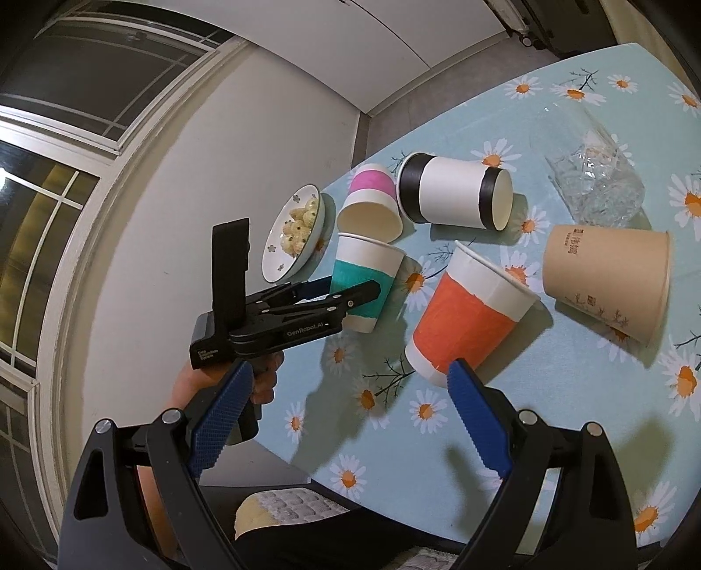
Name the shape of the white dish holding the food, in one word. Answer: Round
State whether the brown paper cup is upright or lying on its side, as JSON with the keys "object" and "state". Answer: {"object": "brown paper cup", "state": "lying on its side"}
What depth does the camera see the surface at x=463, y=264 at (centimetres)? No need to be exact. Answer: 16cm.
Where along the depth axis is the surface at x=302, y=65, counting from the camera (centimetres)? No need to be exact. Answer: 106cm.
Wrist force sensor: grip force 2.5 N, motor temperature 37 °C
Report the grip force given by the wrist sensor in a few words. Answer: 2.5 N
How far does the orange-banded cup near x=469, y=319 lie from the point of view of this shot (centimetres)? No need to be exact. Answer: 15cm.
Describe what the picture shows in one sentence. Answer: A hand holds a black gripper by a teal-banded cup on a table with a daisy-patterned blue cover, where several other paper cups, a clear glass and a dish of food also sit, with another gripper's jaws in the foreground.
